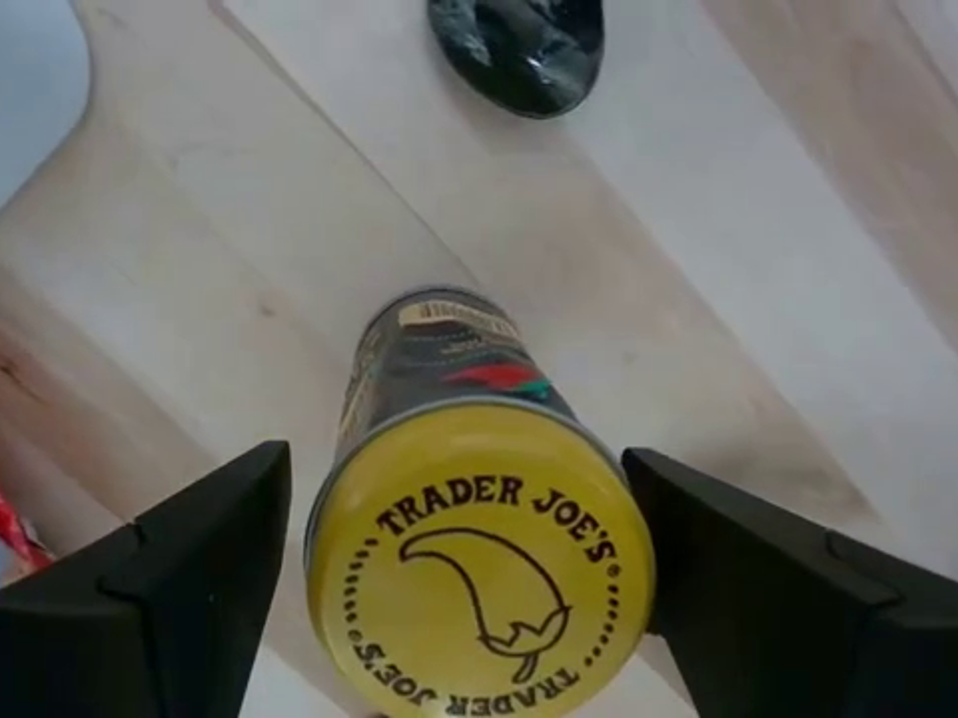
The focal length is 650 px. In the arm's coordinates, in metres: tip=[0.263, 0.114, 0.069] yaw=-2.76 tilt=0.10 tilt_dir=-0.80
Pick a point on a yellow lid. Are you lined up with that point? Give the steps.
Yellow lid: at (479, 539)
Going straight down, the gripper lands at: (459, 469)
Offset right in the image ≈ 0.001 m
Offset up in the image ≈ 0.004 m
Image right, in the arm's axes = (cos(yaw), sin(yaw)) = (cos(-2.76), sin(-2.76)) = (-0.928, -0.372)
Image up, in the arm's axes = (-sin(yaw), cos(yaw)) = (0.372, -0.928)
Move = offset right × image right + offset up × image up = 0.001 × (-0.928, -0.372) + 0.004 × (0.372, -0.928) = (0.001, -0.004) m
Target = tip + move = (0.263, 0.114) + (0.001, -0.004) = (0.264, 0.110) m
Distance to move = √(0.001² + (-0.004)²) = 0.004 m
Lined up (within 0.02 m)? 0.004 < 0.02, so yes
